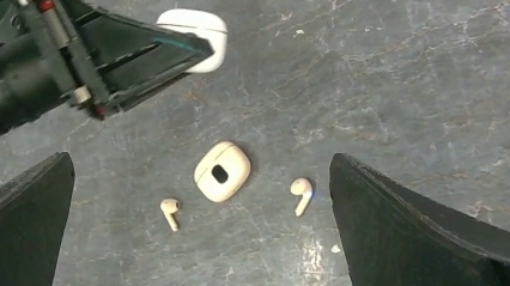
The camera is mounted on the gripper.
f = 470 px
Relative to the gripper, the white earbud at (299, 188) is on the right.
